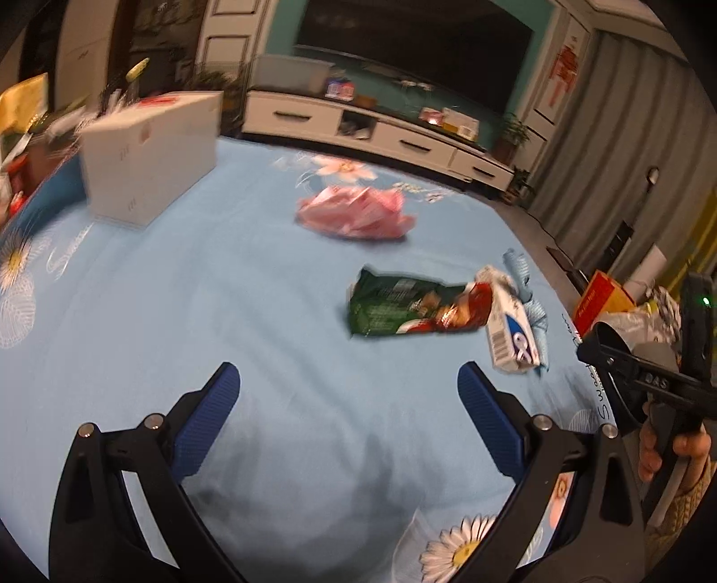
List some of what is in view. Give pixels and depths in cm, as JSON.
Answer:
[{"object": "green wrapper", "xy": [394, 309], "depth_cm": 21.8}]

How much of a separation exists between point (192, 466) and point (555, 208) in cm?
285.9

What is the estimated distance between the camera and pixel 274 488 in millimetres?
121

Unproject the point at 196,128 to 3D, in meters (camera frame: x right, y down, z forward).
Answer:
(-0.182, -0.193, 0.255)

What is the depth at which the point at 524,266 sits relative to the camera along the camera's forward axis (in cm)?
25.7

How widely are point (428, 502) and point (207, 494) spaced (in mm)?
133

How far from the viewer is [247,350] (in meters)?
0.178

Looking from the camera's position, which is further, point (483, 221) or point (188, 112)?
point (483, 221)

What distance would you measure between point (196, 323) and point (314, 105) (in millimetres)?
1674

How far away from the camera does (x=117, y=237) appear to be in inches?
8.30

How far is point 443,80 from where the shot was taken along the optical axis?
148.5cm

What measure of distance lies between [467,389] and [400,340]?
0.121m

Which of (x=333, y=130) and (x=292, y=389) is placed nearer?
(x=292, y=389)

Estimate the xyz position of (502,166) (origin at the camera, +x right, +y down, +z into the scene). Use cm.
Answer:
(123.4, -97.1, 177.8)

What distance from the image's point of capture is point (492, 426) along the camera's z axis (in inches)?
2.98

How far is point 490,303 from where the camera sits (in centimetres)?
23.6

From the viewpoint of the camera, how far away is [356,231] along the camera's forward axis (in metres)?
0.289
